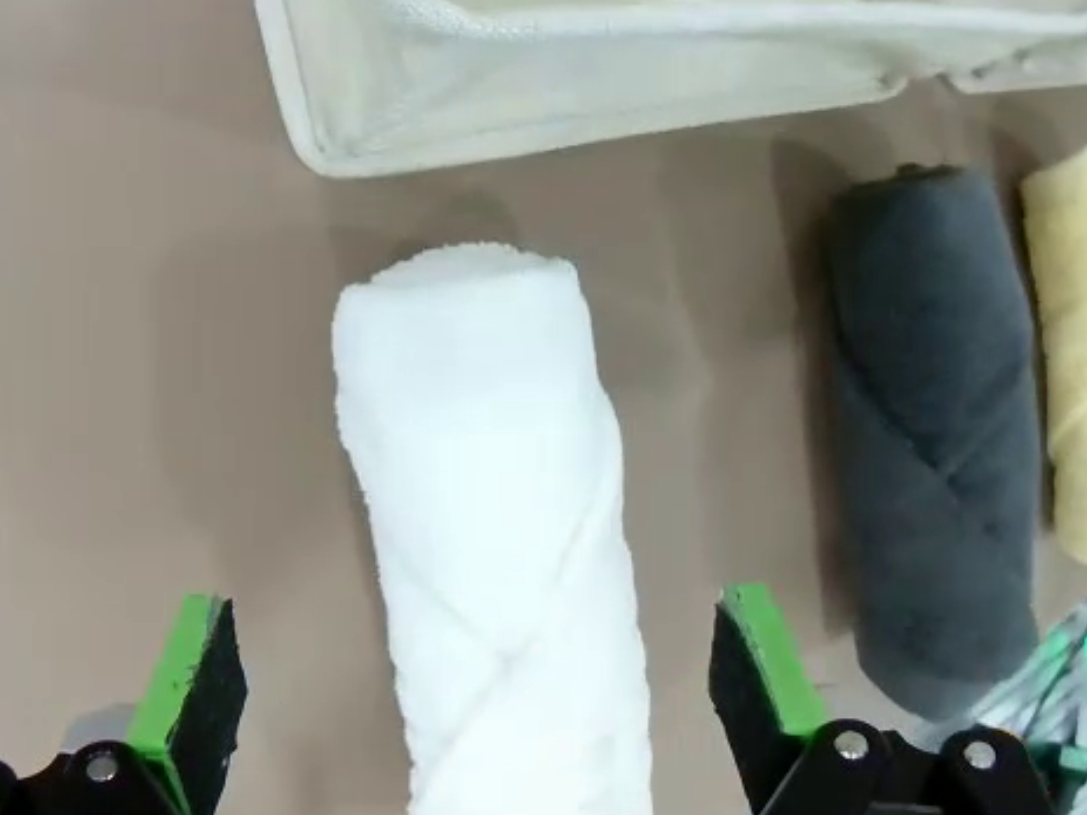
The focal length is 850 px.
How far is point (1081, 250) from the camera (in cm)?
33.6
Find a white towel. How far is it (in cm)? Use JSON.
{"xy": [489, 616], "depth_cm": 23.0}
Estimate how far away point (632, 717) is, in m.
0.258
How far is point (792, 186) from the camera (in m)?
0.340
